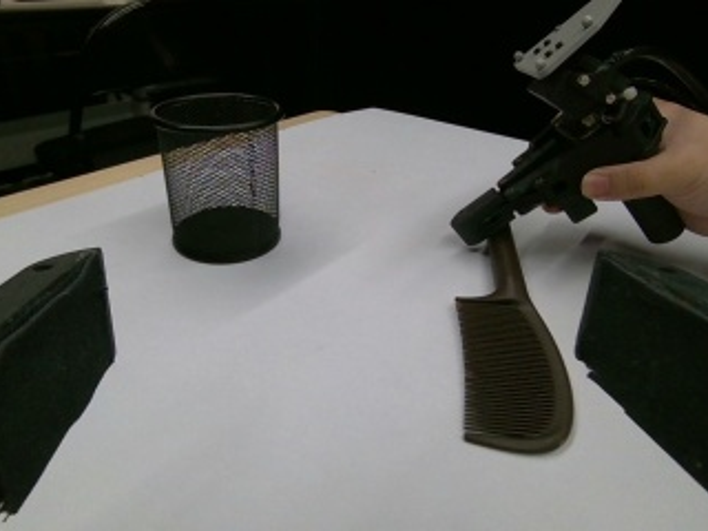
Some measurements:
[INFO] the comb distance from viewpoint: 10.1 inches
